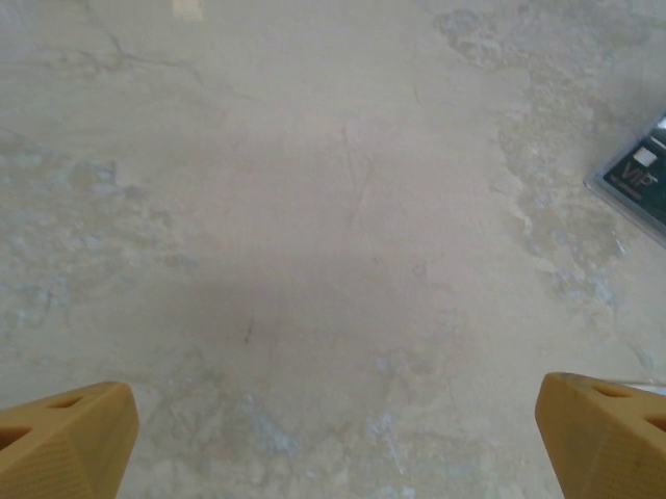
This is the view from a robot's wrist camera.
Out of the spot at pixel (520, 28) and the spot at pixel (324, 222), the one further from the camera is the spot at pixel (520, 28).
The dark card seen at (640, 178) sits 28.5cm from the camera.
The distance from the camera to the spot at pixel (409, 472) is 19.3cm.
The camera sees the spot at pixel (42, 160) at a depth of 23.7cm.
